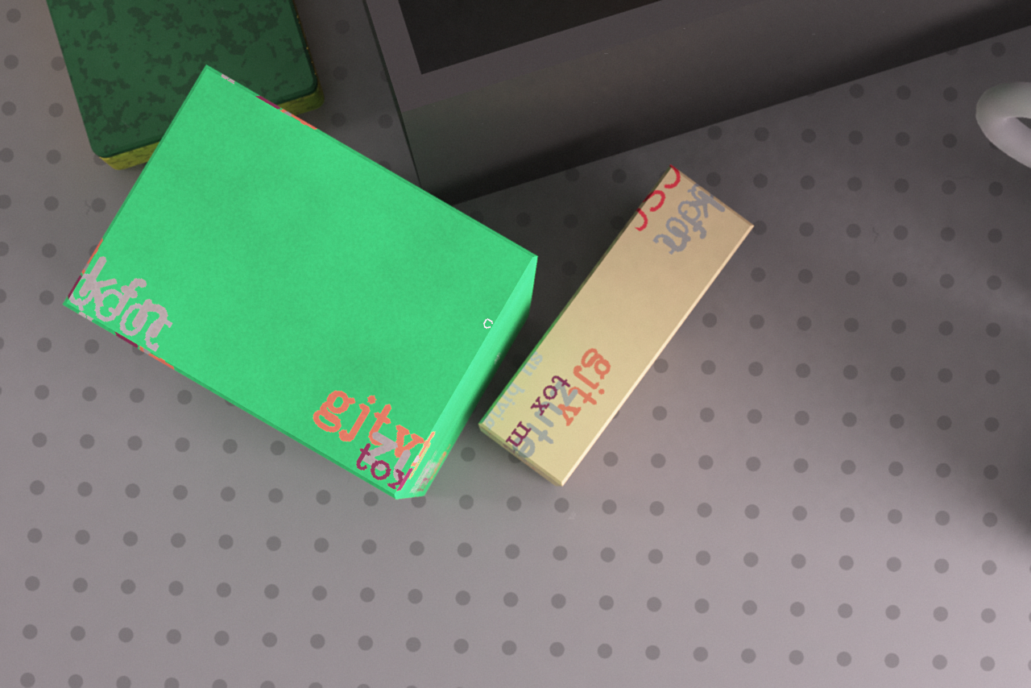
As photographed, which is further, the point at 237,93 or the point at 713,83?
the point at 713,83

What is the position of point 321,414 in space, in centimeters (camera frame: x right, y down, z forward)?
(-4.4, 1.6, 46.2)

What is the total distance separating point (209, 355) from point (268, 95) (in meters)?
0.161

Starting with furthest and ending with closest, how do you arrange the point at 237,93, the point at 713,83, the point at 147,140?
the point at 147,140
the point at 713,83
the point at 237,93

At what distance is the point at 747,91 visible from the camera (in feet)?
1.936

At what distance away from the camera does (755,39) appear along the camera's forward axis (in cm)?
51.1

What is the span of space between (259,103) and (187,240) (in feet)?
0.116

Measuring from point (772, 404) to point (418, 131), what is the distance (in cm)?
18.5

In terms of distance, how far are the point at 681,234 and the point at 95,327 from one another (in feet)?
0.621

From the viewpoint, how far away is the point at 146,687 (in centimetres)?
62.2

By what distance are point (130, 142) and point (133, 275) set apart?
149 mm

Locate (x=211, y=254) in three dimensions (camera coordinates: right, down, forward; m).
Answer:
(-0.069, -0.020, 0.464)

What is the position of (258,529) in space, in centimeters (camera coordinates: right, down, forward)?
(-7.9, 5.7, 62.5)

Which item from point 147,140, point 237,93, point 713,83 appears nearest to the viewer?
point 237,93

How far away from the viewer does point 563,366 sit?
55.9 cm

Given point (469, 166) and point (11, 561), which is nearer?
point (469, 166)

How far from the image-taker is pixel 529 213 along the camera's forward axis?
63.2cm

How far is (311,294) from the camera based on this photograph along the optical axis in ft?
1.521

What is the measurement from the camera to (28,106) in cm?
63.4

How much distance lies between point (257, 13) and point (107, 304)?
17.0 centimetres

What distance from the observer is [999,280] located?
24.87 inches

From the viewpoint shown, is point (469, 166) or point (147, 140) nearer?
point (469, 166)

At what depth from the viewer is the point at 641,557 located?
625 millimetres
